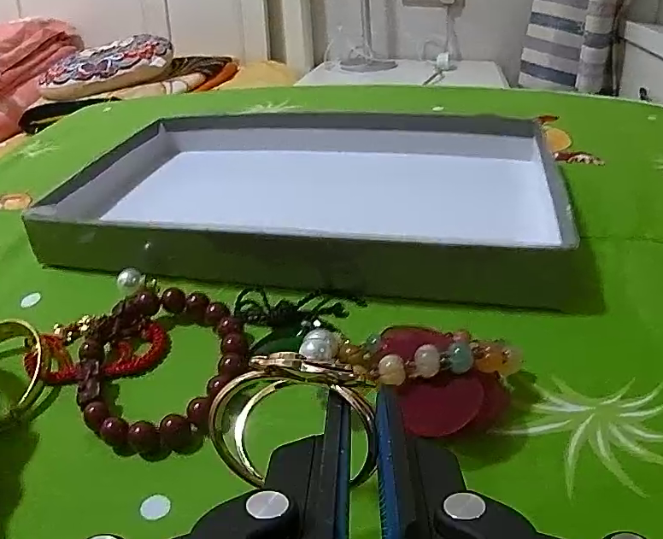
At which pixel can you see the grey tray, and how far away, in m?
(302, 274), 0.236 m

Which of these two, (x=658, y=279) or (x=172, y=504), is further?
(x=658, y=279)

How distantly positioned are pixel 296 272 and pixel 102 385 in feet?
0.322

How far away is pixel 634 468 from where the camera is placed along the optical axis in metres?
0.144

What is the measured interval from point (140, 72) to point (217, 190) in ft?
3.241

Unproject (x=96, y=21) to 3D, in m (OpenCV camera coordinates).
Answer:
(-0.780, -0.810, 1.475)

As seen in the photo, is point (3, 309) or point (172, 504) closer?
point (172, 504)

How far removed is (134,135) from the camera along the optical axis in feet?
1.210

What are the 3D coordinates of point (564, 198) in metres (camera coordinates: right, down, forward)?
(0.111, -0.034, 0.234)

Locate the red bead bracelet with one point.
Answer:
(173, 385)

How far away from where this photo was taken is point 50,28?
139.1 cm

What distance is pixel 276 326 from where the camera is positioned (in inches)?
8.67

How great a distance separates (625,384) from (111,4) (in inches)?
68.95

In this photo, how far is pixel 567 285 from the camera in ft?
0.681

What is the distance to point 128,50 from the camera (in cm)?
115.5

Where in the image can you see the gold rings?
(267, 419)

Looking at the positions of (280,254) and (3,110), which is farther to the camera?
(3,110)

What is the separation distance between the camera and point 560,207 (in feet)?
0.779

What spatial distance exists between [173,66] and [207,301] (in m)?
1.294

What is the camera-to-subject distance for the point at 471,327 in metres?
0.213
